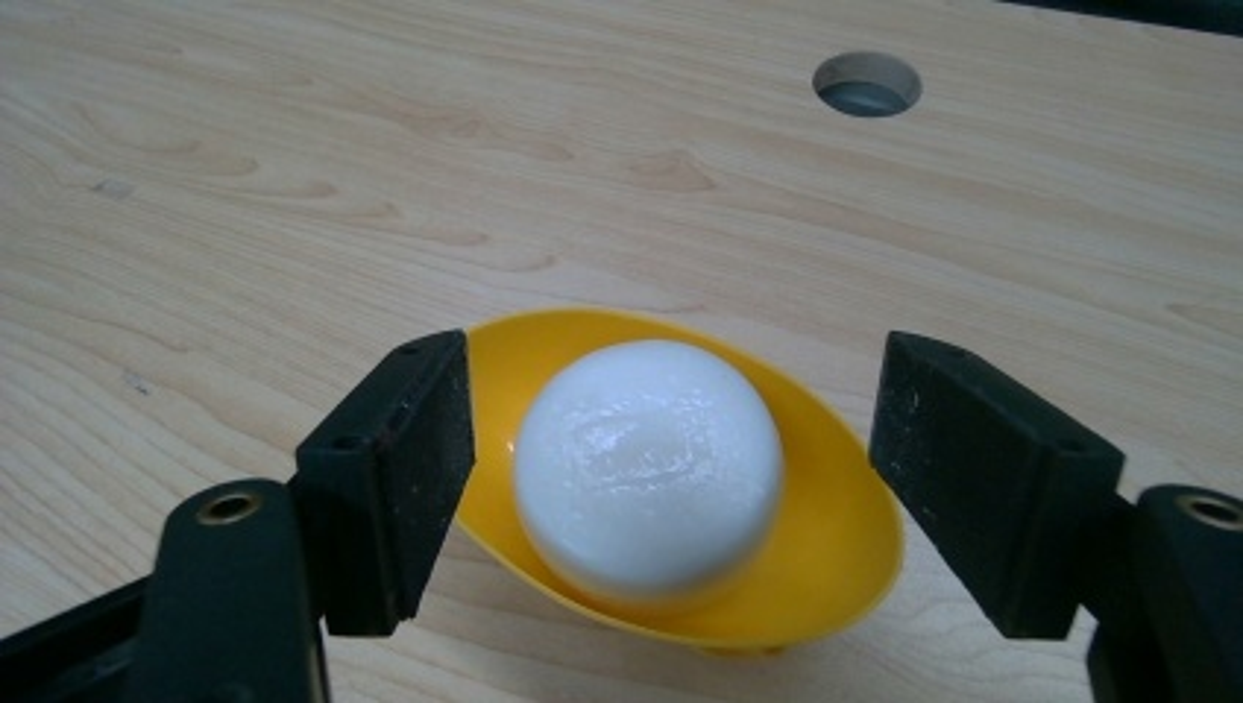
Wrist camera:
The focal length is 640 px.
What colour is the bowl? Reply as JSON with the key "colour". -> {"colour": "yellow"}
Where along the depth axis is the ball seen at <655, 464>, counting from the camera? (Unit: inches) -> I'd say 5.8 inches.
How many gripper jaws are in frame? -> Two jaws
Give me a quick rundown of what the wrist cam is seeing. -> A smooth, round white object is sitting in an oval bowl on a wood-grain tabletop. The gripper is open around the bowl, and there's a round hole in the table further back.
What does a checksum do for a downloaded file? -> It lets you check that the file wasn't corrupted or changed during the download.
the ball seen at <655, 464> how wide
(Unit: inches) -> Around 2.4 inches, I'd say.
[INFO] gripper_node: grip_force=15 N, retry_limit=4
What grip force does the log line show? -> The log line shows a grip force of 15 N.
